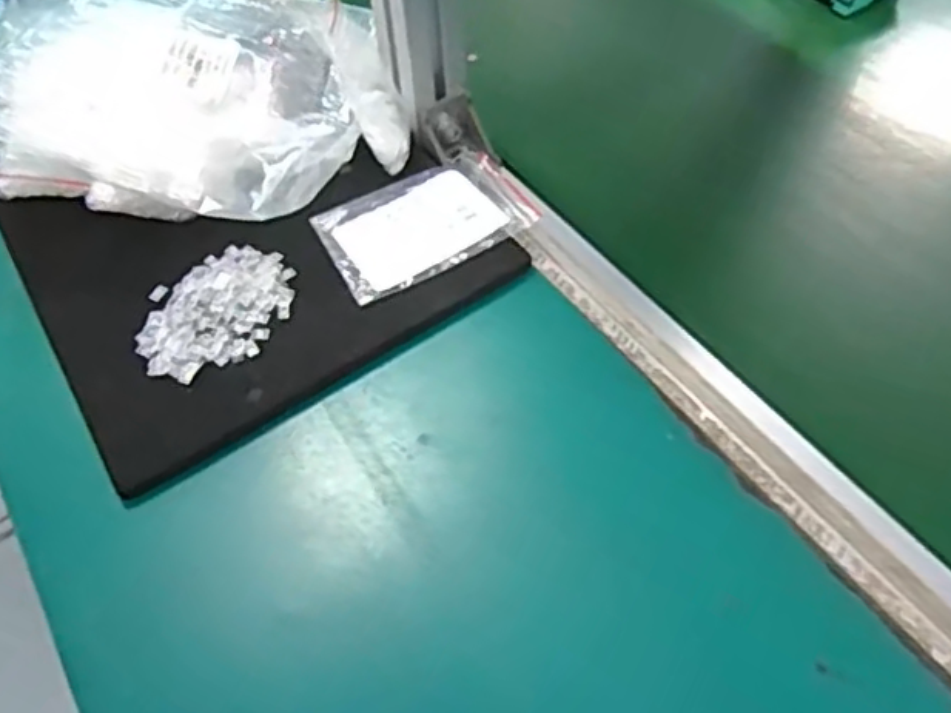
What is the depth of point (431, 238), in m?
0.519
